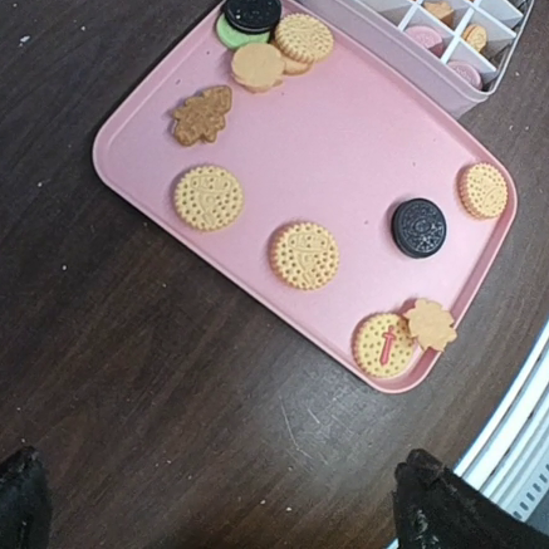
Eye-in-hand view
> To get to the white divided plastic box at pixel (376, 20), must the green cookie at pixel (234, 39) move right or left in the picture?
right
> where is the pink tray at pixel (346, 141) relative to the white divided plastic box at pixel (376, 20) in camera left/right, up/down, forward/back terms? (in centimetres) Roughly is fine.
left by 2, then down by 9, then forward by 4
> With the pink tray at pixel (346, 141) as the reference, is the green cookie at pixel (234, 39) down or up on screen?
up
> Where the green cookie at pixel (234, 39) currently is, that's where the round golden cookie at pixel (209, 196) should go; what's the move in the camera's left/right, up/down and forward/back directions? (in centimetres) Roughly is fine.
right by 2, then up by 13, then forward by 1
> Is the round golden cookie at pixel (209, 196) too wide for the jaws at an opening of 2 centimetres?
Yes
